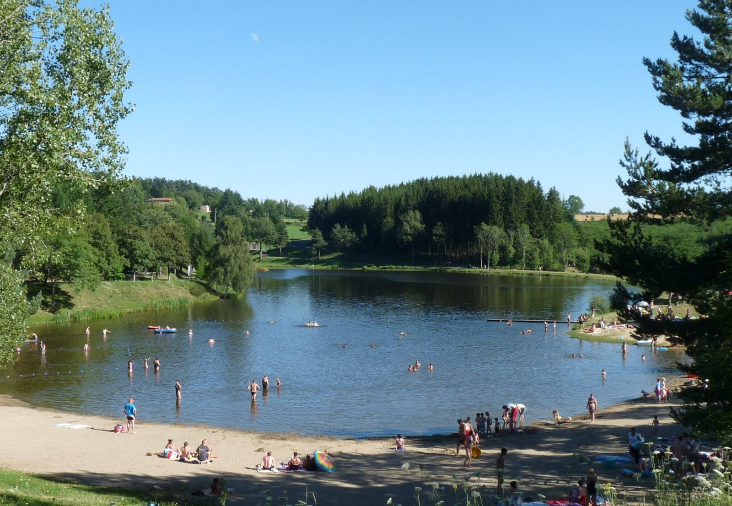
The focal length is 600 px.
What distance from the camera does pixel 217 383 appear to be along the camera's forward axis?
40.8 metres

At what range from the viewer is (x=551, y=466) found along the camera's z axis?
23.9 metres

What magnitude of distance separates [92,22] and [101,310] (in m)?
60.7

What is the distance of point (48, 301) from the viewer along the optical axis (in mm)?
66062

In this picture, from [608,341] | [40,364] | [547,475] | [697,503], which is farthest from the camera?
[608,341]

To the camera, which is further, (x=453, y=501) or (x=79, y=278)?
(x=79, y=278)

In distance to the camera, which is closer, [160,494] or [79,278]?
[160,494]

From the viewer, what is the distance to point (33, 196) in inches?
568

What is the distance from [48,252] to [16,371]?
106 ft

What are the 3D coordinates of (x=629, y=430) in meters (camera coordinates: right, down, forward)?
(12.79, 8.59, 29.09)

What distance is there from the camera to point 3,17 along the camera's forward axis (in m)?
13.3

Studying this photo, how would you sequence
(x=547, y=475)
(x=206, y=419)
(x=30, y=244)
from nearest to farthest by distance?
(x=30, y=244)
(x=547, y=475)
(x=206, y=419)

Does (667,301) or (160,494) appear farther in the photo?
(667,301)

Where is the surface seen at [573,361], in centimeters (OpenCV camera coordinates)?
(1666, 869, 4819)

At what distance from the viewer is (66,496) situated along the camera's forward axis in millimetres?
17156

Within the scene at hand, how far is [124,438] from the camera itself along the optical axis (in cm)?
2831

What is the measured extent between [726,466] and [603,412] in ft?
68.2

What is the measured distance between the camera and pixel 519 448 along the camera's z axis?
27.1m

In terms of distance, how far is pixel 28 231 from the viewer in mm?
14750

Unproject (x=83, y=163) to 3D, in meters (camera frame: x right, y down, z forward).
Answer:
(-7.15, -2.26, 15.16)

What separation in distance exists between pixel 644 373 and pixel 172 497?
36.0 meters

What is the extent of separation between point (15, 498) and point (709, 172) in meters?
25.0

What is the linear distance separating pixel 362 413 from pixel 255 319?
38.1m
